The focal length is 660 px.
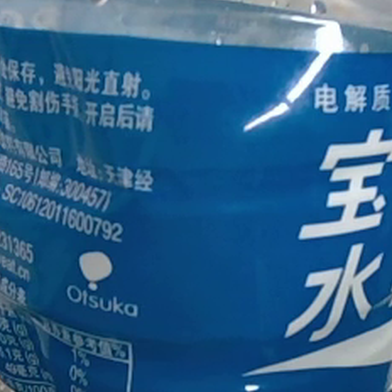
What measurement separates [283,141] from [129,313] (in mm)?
23

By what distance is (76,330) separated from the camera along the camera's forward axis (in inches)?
2.72

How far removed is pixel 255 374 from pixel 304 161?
24mm

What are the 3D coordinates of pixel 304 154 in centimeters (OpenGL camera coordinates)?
(1.0, 0.4, -6.3)

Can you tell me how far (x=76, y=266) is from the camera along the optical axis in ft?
0.22

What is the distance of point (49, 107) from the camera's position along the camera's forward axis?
63 mm

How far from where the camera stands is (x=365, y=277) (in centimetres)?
7.2

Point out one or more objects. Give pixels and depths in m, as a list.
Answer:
- blue-labelled bottle (178, 255): 0.064 m

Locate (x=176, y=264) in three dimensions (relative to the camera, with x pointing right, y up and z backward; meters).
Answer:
(-0.002, -0.007, -0.064)

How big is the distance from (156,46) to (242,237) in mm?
19

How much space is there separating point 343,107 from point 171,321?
2.7cm

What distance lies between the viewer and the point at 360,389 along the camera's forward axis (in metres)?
0.08

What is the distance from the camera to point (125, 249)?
0.06 meters

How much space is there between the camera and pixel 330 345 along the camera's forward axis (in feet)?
0.24

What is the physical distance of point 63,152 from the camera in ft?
0.21
